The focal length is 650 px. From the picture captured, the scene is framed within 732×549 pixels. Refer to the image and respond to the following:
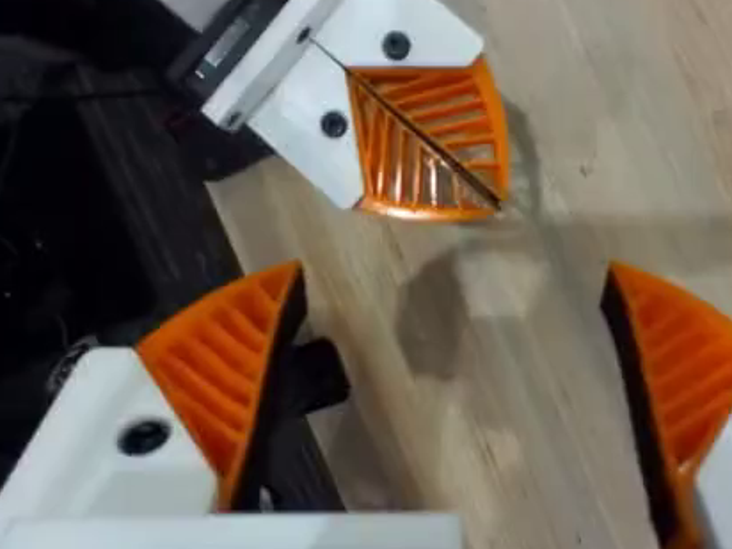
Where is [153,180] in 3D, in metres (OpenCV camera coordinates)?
(-0.346, -0.155, 1.113)

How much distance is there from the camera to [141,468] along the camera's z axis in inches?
4.59

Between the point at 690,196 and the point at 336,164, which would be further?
the point at 690,196

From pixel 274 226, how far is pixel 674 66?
0.26 meters

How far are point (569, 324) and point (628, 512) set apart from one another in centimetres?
11.8

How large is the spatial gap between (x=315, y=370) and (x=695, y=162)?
0.841ft

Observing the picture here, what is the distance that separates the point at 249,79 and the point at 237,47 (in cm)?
1.1

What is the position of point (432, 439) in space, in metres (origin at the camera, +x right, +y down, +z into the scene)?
(0.042, 0.104, 0.408)

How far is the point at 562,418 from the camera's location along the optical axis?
382 mm

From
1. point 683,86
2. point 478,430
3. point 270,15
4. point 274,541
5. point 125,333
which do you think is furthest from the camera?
point 125,333

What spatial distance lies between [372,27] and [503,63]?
0.17 metres

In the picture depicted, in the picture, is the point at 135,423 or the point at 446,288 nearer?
the point at 135,423

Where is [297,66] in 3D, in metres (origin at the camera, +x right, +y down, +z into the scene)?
(-0.025, -0.077, 0.244)

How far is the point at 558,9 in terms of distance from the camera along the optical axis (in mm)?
365

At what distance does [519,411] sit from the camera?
0.39m

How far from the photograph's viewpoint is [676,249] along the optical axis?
35.5cm

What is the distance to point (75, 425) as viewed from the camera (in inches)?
4.97

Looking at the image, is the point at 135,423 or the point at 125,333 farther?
the point at 125,333

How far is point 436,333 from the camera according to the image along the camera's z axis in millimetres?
402

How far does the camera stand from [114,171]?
1134mm

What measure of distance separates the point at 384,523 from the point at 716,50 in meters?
0.35

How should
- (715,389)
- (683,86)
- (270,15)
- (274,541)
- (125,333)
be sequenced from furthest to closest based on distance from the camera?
(125,333) → (683,86) → (270,15) → (715,389) → (274,541)

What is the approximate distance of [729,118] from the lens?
0.34 m
